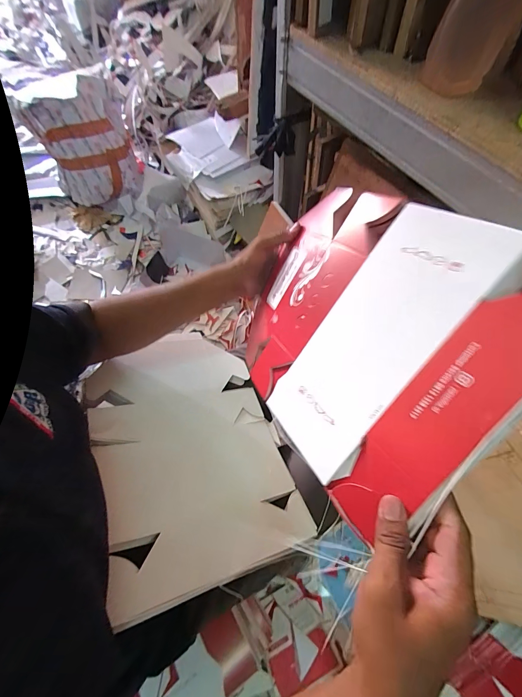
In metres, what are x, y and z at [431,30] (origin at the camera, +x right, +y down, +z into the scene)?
(0.233, -0.434, 0.420)

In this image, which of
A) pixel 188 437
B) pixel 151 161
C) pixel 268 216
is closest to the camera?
pixel 188 437

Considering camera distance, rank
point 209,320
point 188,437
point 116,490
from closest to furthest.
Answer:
1. point 116,490
2. point 188,437
3. point 209,320

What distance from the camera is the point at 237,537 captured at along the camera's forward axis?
386 mm

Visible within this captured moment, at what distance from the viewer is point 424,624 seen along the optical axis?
0.634 feet

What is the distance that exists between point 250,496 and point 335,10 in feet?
2.667

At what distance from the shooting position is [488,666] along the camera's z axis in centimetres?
55.7

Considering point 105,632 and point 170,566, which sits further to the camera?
point 170,566

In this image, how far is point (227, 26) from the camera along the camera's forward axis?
4.795ft

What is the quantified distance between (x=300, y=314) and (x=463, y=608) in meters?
0.294

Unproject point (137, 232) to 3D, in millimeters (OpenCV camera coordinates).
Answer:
(-545, -514, 1356)

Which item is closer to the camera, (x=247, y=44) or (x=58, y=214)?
(x=247, y=44)

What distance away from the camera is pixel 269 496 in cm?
44.8

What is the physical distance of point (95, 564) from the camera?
265 millimetres

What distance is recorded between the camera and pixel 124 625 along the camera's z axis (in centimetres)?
28.5

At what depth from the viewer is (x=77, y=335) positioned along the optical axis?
0.406m

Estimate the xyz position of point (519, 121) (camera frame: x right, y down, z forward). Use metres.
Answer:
(0.315, -0.276, 0.374)

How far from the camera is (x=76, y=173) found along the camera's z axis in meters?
1.275

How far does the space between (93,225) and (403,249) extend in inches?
59.21

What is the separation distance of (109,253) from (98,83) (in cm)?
65.4

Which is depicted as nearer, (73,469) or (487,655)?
(73,469)

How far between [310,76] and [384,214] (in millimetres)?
399

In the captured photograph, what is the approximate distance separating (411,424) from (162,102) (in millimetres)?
1903
